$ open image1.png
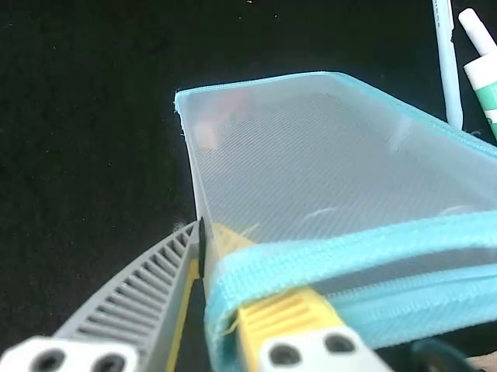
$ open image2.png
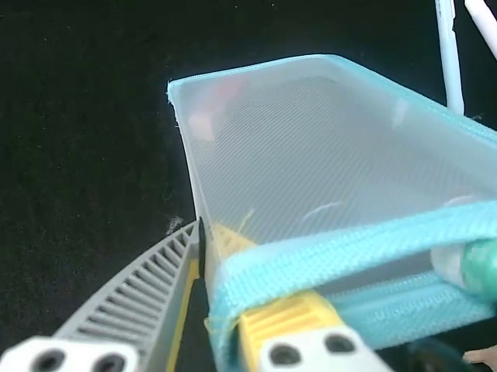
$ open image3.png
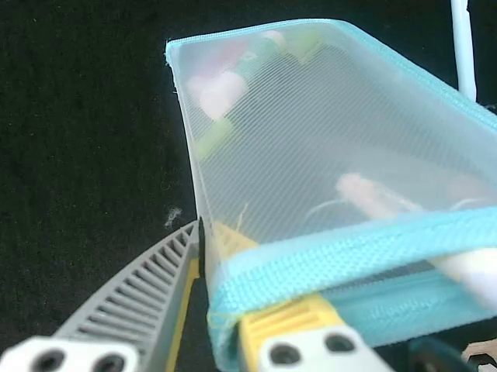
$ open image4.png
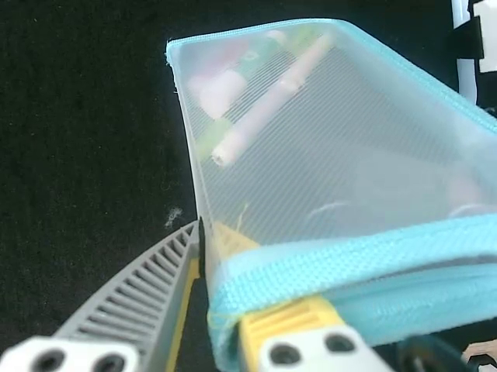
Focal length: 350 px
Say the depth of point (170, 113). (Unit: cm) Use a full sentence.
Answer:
Seen from the camera, point (170, 113) lies at a depth of 25.9 centimetres.
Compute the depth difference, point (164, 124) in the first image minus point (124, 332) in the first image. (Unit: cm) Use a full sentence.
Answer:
How much farther point (164, 124) in the first image is than point (124, 332) in the first image from the camera: 18.9 centimetres.
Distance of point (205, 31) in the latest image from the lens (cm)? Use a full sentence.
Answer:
The scene depth at point (205, 31) in the latest image is 26.1 centimetres.
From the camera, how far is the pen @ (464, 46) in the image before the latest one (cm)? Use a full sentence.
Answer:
The image puts the pen @ (464, 46) in the image before the latest one at a depth of 26.4 centimetres.
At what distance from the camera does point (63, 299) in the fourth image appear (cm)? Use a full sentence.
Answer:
By my estimate, point (63, 299) in the fourth image is 25.7 centimetres from the camera.
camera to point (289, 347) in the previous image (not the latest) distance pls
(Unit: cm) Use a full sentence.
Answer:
In camera coordinates, point (289, 347) in the previous image (not the latest) has a depth of 6.9 centimetres.
